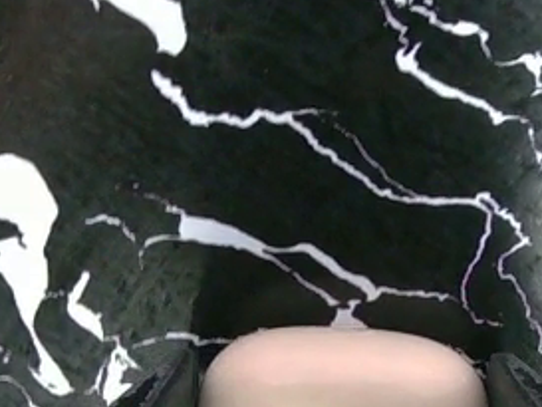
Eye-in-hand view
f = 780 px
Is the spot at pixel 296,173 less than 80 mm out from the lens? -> No
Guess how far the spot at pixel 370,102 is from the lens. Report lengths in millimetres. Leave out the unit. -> 139
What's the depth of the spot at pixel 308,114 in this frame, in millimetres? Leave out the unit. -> 141
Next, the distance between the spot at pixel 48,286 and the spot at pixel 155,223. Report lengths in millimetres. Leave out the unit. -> 26
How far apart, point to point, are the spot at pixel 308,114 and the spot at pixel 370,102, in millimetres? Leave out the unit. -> 11
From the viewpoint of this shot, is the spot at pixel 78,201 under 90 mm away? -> No
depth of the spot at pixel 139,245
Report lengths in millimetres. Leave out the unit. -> 153
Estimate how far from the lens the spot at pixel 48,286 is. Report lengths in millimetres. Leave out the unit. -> 158
